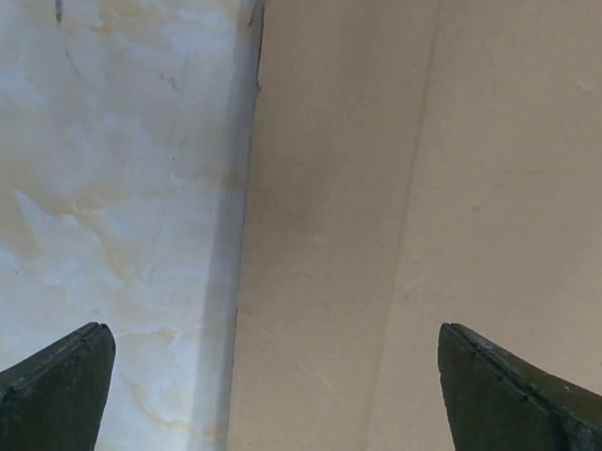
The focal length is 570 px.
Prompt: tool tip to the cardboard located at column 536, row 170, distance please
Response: 13.3 cm.

